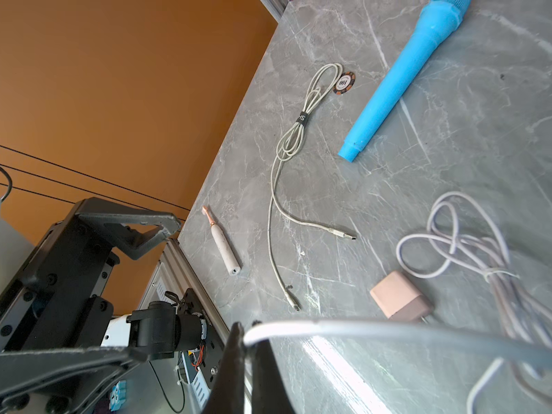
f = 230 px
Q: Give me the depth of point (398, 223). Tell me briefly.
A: Roughly 12.4 inches from the viewpoint.
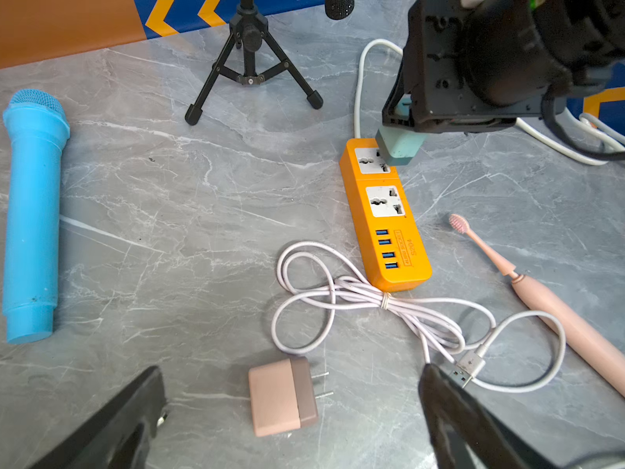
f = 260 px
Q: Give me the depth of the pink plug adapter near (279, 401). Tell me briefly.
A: Roughly 7.3 inches from the viewpoint.
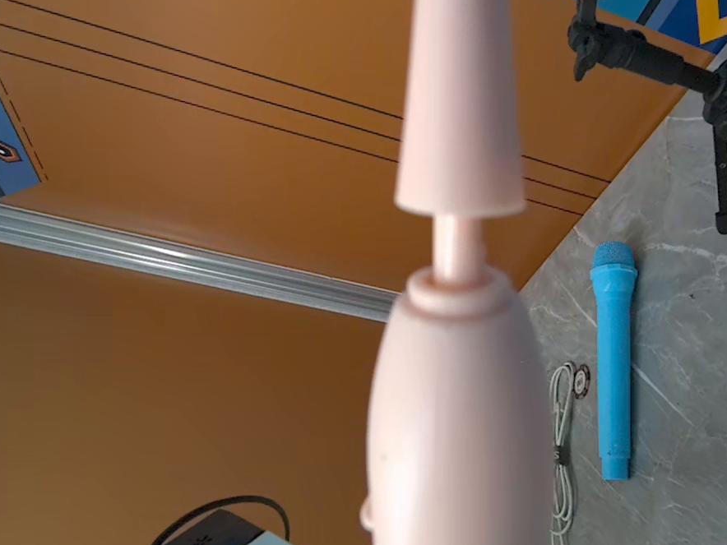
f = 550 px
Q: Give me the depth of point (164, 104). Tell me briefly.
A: Roughly 29.3 inches from the viewpoint.
